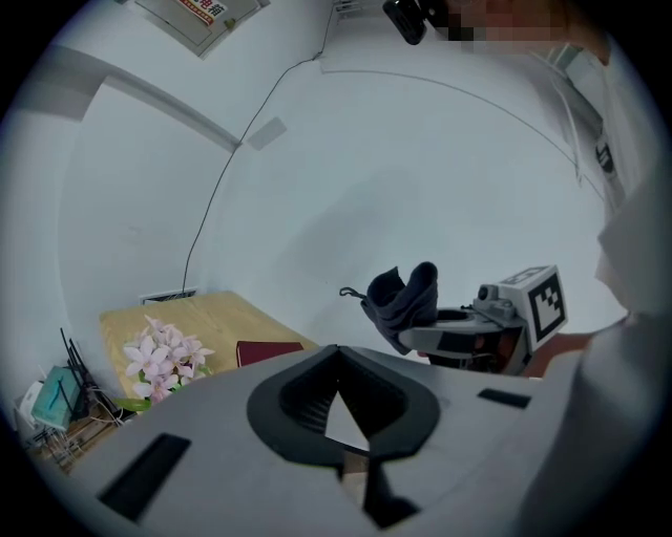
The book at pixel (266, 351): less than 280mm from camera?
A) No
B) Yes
A
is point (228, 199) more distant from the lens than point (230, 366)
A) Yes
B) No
A
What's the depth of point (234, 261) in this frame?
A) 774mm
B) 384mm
A
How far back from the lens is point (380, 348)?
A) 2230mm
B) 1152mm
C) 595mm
C
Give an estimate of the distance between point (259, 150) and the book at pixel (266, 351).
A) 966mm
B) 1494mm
A
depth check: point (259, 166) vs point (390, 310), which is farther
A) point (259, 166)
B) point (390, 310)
A
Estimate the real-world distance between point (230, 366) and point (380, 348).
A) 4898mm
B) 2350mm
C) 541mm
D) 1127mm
C
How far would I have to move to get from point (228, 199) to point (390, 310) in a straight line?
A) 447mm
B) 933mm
B
